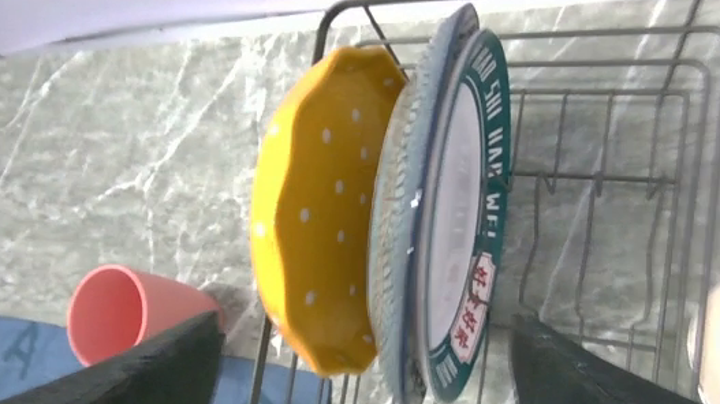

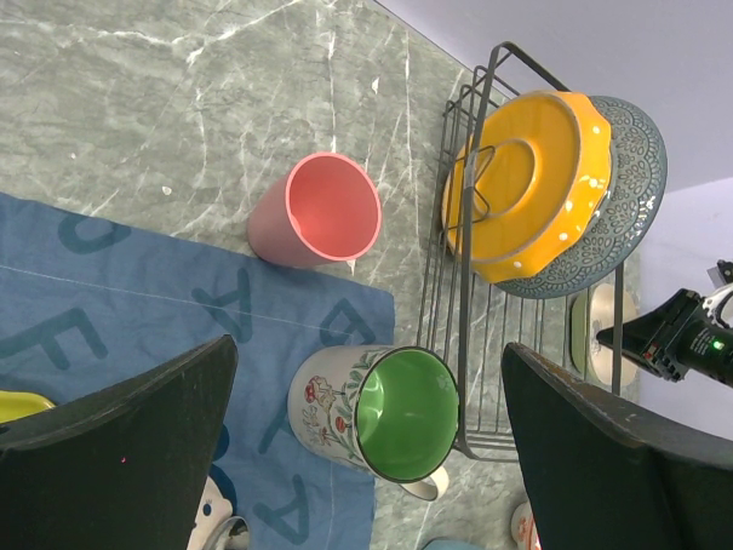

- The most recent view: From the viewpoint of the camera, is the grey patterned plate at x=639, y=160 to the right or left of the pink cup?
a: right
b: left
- a
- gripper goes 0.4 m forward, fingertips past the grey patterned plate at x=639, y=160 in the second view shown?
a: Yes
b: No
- a
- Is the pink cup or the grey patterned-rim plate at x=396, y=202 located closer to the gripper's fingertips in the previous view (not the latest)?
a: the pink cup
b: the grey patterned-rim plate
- b
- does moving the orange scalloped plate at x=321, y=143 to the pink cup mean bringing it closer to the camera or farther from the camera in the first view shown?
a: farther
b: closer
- a
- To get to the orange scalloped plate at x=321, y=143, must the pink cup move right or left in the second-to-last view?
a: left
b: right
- b
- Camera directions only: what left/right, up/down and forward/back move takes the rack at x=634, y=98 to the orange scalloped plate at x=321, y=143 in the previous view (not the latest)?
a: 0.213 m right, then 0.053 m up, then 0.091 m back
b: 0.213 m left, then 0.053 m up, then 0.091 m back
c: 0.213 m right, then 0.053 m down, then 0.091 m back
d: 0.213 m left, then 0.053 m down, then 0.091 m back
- d
